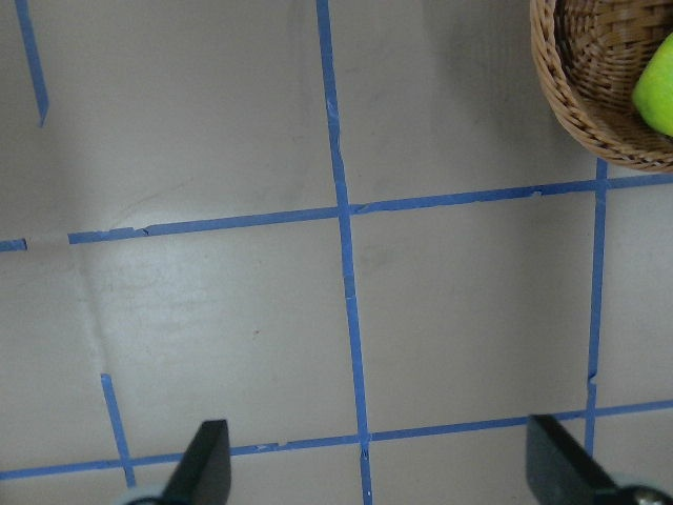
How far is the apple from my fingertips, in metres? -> 0.348 m
